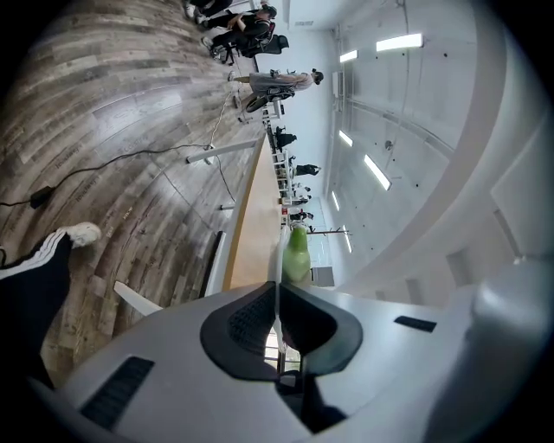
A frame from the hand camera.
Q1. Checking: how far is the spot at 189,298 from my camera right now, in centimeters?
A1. roughly 88.7 cm

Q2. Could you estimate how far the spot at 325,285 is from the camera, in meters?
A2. roughly 5.053 m

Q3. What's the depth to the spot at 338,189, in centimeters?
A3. roughly 634.8 cm

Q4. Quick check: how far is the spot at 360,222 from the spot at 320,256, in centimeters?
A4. roughly 230.1 cm

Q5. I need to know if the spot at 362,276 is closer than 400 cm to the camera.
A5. yes

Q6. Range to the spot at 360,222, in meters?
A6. roughly 5.065 m

